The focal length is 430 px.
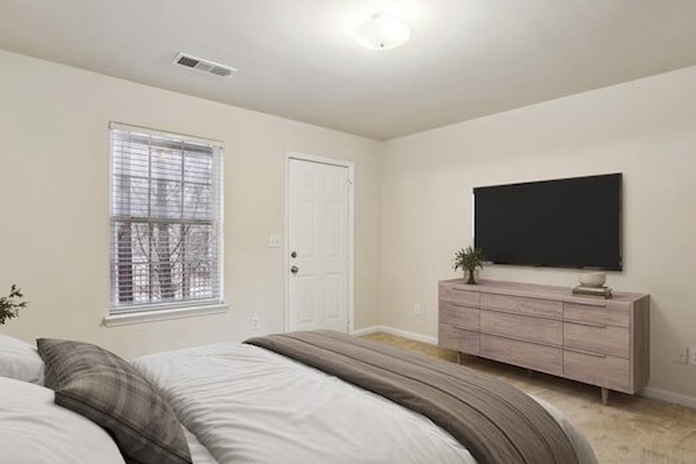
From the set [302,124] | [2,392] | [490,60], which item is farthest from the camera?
[302,124]

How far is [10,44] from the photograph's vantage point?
9.50 feet

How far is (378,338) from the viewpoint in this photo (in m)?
5.14

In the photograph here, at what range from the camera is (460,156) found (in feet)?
14.9

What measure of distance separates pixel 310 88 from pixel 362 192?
1.91 m

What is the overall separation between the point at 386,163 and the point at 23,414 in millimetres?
4753

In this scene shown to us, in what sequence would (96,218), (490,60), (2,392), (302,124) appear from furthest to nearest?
(302,124)
(96,218)
(490,60)
(2,392)

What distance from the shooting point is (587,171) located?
354 centimetres

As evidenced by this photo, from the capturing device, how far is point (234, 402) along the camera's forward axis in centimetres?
151

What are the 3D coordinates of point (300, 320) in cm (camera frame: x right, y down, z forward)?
(-50, 95, 468)

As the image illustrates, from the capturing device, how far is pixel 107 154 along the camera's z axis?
11.3ft

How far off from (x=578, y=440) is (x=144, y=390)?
153 centimetres

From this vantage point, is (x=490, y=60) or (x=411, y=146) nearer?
(x=490, y=60)

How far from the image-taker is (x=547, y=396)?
326 cm

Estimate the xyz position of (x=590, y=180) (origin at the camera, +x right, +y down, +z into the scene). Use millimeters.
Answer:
(2050, -435, 3478)

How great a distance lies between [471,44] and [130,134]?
9.10 ft

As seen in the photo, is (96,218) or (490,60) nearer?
(490,60)

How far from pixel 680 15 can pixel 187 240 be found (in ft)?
12.8

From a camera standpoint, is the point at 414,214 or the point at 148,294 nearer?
the point at 148,294

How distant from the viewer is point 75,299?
10.9ft

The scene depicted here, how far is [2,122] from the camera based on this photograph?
3.02m

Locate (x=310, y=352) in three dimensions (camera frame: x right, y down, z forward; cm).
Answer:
(-18, 57, 208)

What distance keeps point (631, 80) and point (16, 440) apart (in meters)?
4.04
